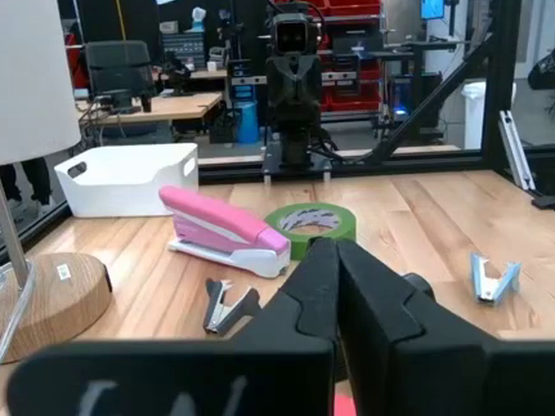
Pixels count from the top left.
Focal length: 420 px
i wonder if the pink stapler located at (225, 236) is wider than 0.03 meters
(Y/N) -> Y.
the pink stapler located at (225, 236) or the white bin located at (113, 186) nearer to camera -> The pink stapler.
